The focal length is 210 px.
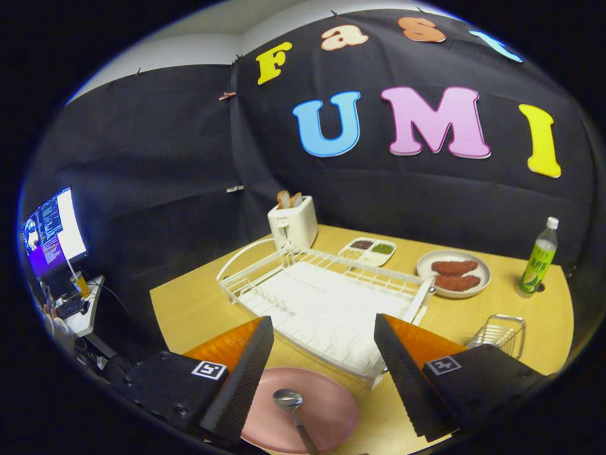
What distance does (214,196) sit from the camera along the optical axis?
0.995 meters

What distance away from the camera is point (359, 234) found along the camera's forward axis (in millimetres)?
766

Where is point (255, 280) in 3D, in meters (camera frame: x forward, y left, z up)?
(0.552, 0.134, -0.169)

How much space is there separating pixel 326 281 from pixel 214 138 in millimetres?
977

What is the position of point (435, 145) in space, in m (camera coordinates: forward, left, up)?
(0.516, -0.414, 0.311)

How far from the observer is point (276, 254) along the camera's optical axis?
0.567m

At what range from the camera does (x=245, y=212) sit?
1.124 meters

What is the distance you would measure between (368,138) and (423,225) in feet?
1.340

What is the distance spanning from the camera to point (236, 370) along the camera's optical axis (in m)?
0.071

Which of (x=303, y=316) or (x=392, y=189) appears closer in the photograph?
(x=303, y=316)

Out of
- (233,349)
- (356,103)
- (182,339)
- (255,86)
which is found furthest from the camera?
(255,86)

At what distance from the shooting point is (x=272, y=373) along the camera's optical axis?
24.8 cm

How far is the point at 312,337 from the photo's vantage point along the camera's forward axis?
32.9 centimetres

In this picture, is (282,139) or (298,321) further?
(282,139)

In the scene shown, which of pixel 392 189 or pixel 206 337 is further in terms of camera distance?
pixel 392 189

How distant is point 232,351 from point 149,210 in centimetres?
99.1

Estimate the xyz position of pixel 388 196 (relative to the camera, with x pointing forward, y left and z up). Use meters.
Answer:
(0.690, -0.304, 0.129)

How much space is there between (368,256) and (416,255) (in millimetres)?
151

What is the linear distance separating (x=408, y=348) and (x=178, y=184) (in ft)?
3.501

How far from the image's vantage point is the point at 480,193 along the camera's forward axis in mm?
471

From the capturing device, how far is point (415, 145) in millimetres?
560

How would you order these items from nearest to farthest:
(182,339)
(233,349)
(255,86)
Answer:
(233,349) → (182,339) → (255,86)

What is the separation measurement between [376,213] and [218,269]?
64.0 cm
